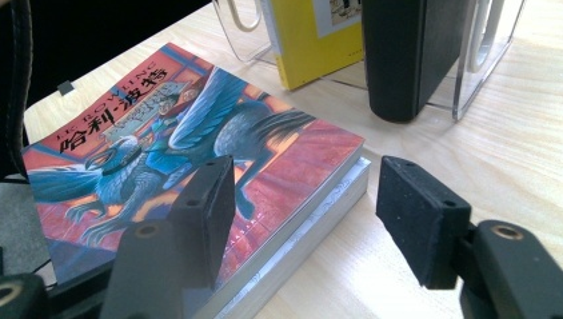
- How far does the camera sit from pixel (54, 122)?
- 39.4 cm.
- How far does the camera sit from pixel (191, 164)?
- 18.9 cm.
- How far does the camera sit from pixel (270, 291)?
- 16.2 cm.
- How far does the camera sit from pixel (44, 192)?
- 20.7 cm.
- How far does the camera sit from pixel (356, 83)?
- 27.8 cm.
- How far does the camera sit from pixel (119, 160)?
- 21.1 cm.
